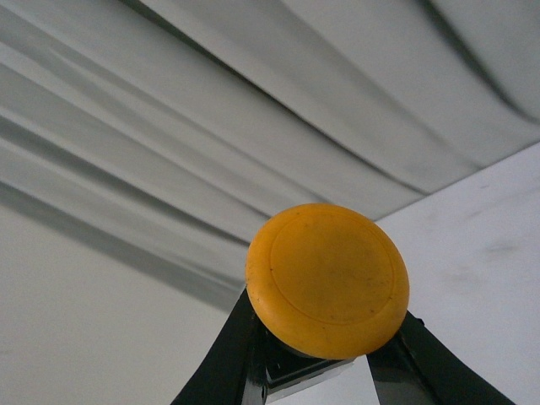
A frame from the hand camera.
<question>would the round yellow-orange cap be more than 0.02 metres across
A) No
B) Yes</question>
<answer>B)</answer>
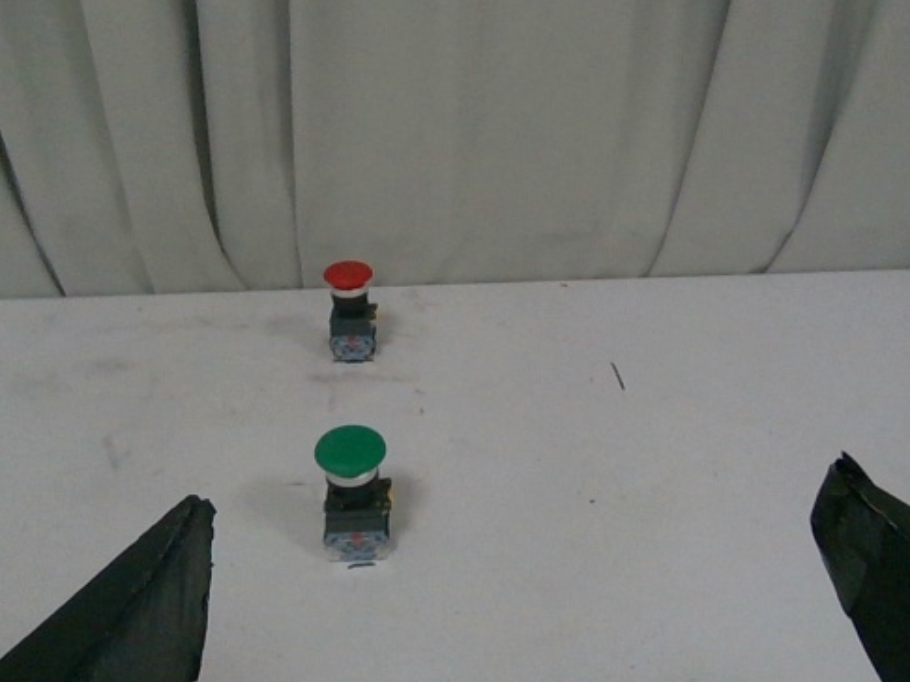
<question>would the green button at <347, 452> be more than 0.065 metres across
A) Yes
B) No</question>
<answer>B)</answer>
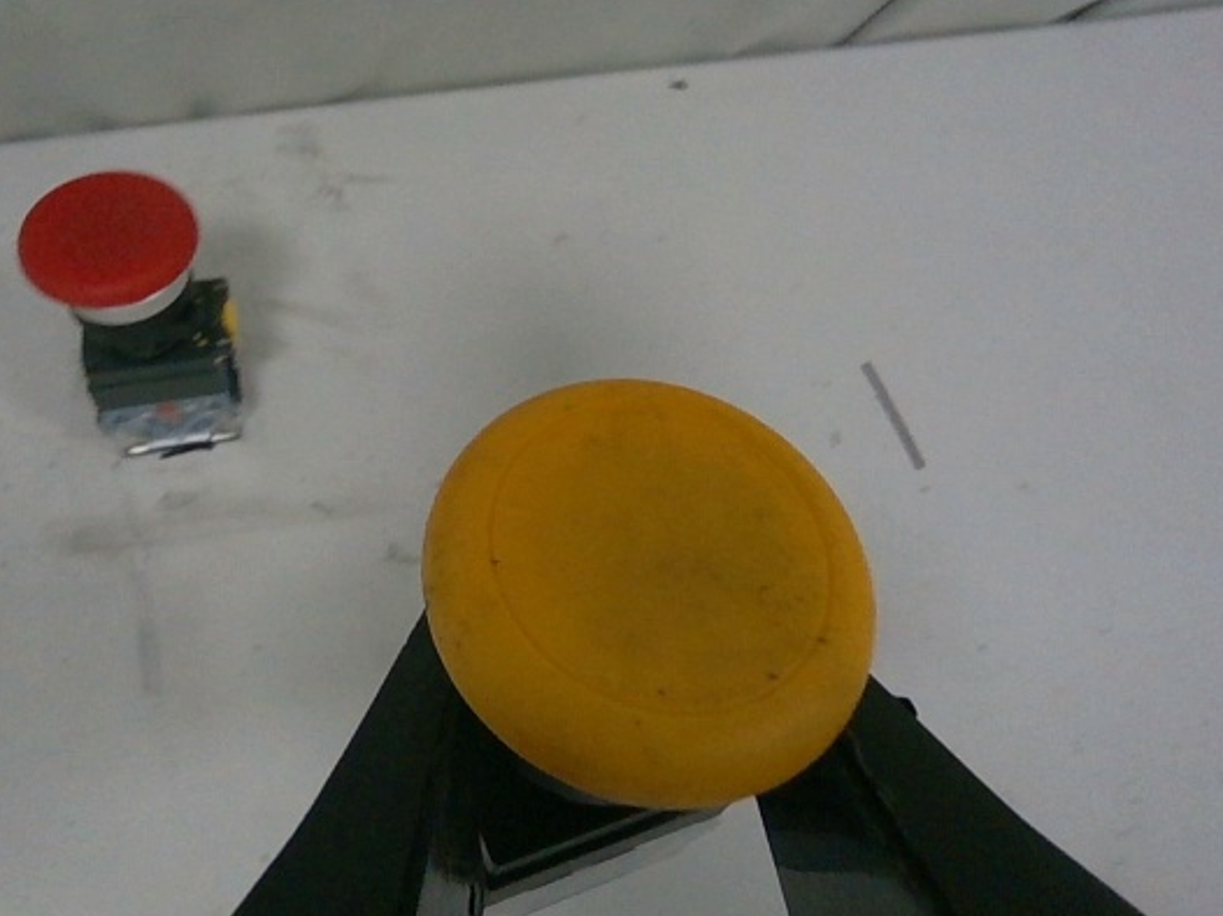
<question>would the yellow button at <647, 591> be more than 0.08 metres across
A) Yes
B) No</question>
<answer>B)</answer>
